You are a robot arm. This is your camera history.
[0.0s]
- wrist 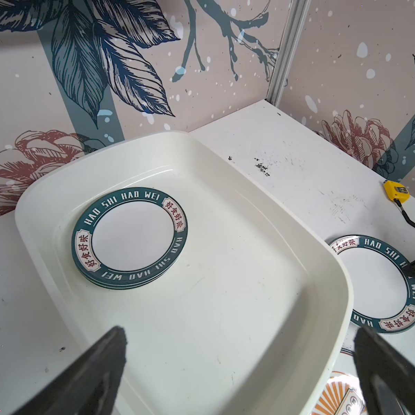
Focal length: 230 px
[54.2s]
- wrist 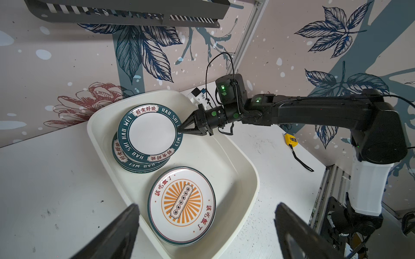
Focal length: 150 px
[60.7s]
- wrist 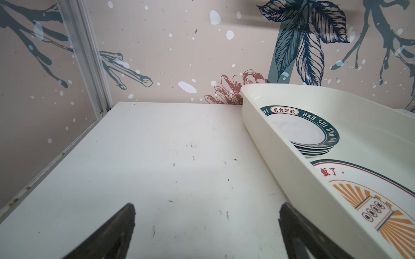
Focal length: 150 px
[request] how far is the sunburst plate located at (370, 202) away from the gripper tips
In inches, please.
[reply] It measures 11.0 in.
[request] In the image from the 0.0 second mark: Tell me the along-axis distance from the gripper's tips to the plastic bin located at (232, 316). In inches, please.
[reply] 7.5 in more.
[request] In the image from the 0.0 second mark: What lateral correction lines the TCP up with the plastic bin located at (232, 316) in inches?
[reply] Roughly 0.4 in to the left.
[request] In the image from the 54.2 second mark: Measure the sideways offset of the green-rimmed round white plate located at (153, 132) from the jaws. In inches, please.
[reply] Estimate: 6.7 in to the left.
